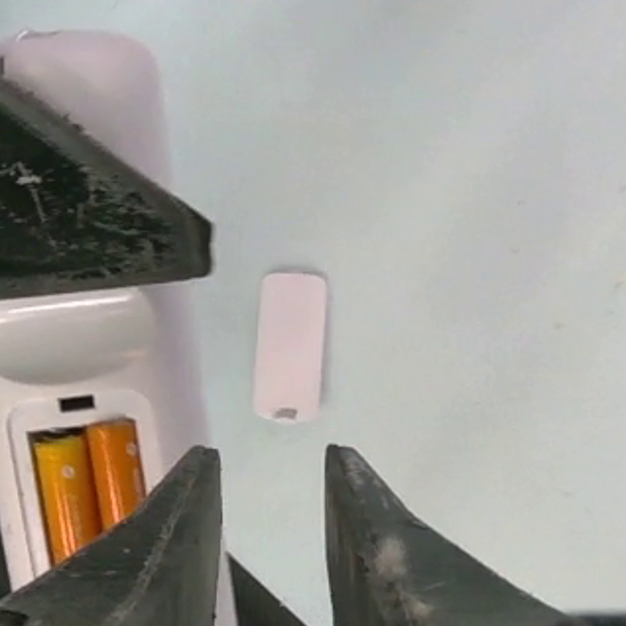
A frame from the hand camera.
Measured across, the small white battery cover comes to 2.8 cm.
Tip to tip, the small white battery cover measures about 6.2 cm.
Along the camera's viewing axis, the small white battery cover is 35.2 cm out.
Relative to the camera, the orange battery at (113, 443) sits at a depth of 15.8 cm.
